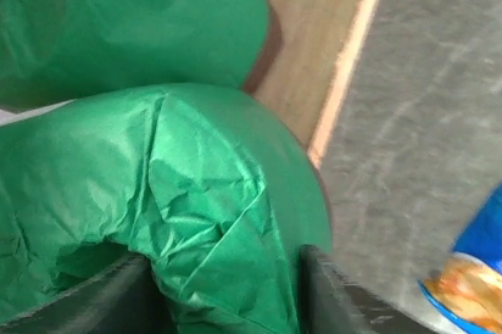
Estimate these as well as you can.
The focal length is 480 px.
- From which side should air be blown at the dark green roll at x=144, y=218 to move it away from the photo's middle, right or left?
- Right.
- Nudge the wooden tier at x=316, y=35 a little rightward in the picture: are the dark green roll at x=144, y=218 and the wooden tier at x=316, y=35 then further apart or closer together?
- Further apart.
- Which of the wooden tier at x=316, y=35 or the dark green roll at x=144, y=218 survives longer if the picture is cropped upward from its bottom?
- The wooden tier.
